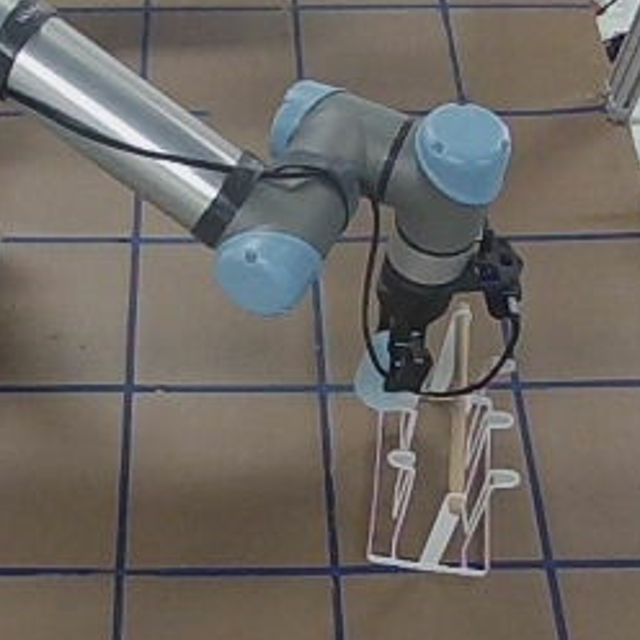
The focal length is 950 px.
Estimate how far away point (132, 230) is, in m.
1.31
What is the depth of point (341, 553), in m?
1.07
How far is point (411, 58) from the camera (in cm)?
147.4
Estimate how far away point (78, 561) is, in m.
1.06
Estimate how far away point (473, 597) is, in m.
1.04
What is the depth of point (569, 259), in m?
1.27
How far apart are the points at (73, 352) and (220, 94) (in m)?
0.51
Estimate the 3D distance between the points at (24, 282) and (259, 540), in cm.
47.9
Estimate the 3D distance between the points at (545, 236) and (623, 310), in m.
0.15
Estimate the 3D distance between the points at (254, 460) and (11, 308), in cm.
38.6
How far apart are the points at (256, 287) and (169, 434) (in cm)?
42.9
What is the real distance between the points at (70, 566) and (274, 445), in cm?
27.9
